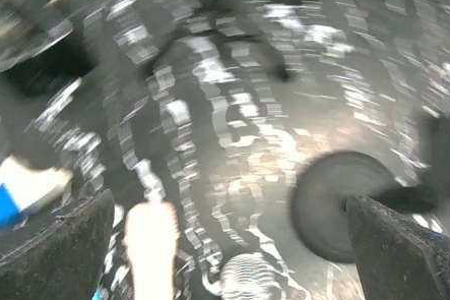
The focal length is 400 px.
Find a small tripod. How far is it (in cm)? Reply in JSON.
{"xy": [217, 3], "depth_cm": 45.1}
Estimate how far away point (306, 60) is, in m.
0.44
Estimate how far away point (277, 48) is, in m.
0.44
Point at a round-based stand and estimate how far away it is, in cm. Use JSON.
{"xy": [341, 175], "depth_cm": 41.8}
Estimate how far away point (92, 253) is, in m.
0.13
